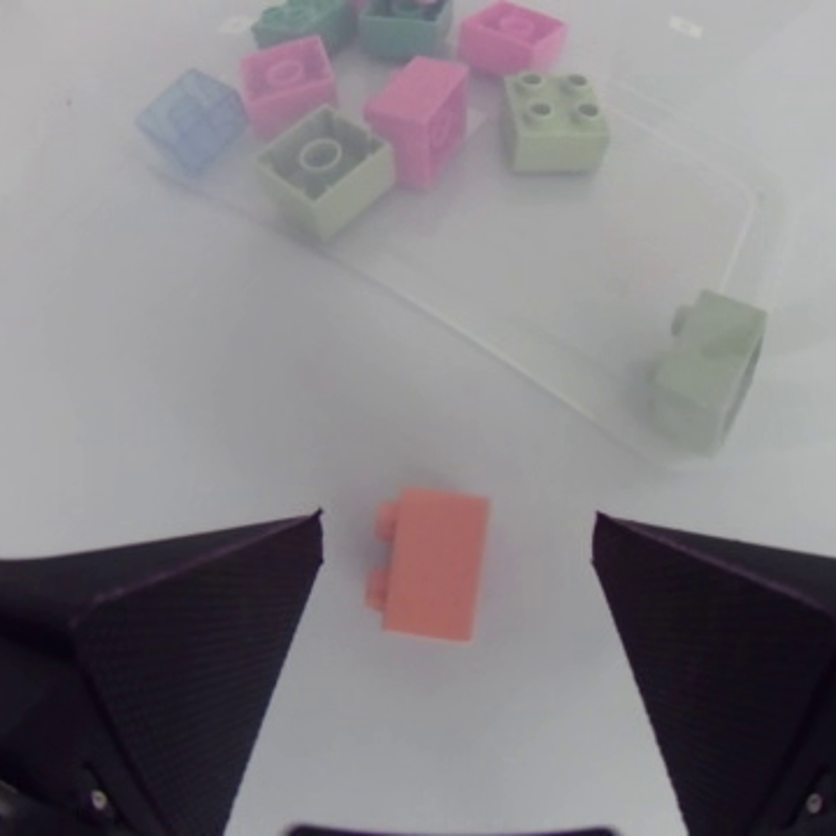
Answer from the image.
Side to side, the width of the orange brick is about 0.019m.
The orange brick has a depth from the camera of 0.104m.
